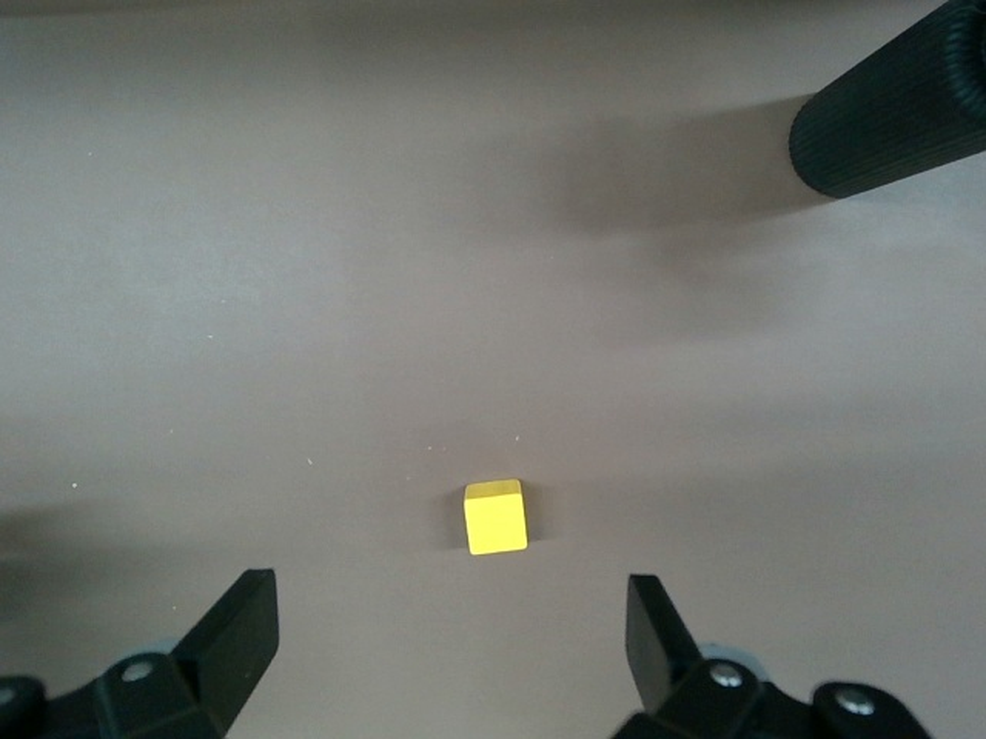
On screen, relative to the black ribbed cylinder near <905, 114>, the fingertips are lower.
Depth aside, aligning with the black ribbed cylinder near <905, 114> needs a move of 27.4 centimetres right and 19.8 centimetres up.
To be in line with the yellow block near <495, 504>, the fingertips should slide 1.3 centimetres right.
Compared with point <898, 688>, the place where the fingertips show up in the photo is higher.
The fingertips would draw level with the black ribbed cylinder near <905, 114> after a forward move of 23.5 centimetres.
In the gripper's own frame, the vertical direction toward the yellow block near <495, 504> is down.
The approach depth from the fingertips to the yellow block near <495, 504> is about 33.0 centimetres.
